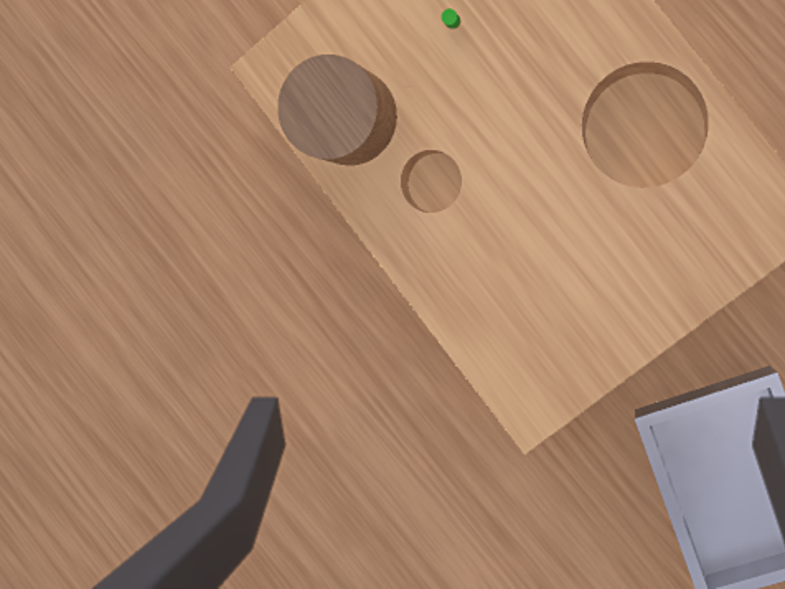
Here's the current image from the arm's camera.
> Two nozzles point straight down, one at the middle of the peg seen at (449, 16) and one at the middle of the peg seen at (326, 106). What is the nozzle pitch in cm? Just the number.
6
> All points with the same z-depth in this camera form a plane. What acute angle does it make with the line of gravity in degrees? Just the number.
74
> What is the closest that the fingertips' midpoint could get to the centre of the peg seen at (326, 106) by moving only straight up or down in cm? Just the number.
13
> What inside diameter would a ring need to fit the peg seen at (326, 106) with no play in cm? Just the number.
4
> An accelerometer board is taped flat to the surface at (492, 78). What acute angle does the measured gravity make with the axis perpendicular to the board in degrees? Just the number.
0
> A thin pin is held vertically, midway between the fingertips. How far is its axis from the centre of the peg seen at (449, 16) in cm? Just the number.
13
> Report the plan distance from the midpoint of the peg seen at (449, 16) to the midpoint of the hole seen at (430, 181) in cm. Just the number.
6
